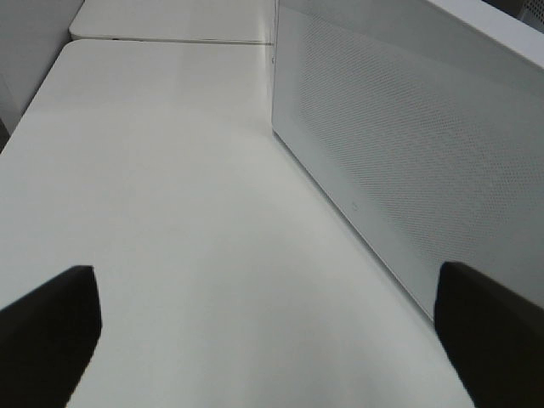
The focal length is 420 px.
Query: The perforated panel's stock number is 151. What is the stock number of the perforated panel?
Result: 151
Query: need distance the white perforated panel at (x=399, y=161) to the spot at pixel (x=83, y=145)
Answer in a sentence.
Result: Measured in 3D, the distance from the white perforated panel at (x=399, y=161) to the spot at pixel (x=83, y=145) is 14.9 inches.
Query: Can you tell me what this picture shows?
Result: A mostly bare white surface with a pale perforated panel along its right side, seen between two black gripper fingers.
Query: Please tell me the depth of the white perforated panel at (x=399, y=161) as seen from the camera. Answer in a sentence.
Result: The depth of the white perforated panel at (x=399, y=161) is 13.4 inches.
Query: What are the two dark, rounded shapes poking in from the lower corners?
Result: They look like the fingers of the gripper that carries the camera.
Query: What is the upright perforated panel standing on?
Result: A white tabletop
